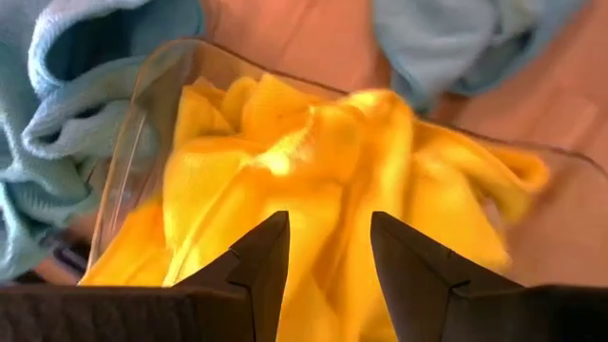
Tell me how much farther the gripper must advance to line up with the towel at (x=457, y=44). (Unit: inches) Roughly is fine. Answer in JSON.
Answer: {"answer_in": 6}
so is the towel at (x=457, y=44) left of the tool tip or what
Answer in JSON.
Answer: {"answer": false}
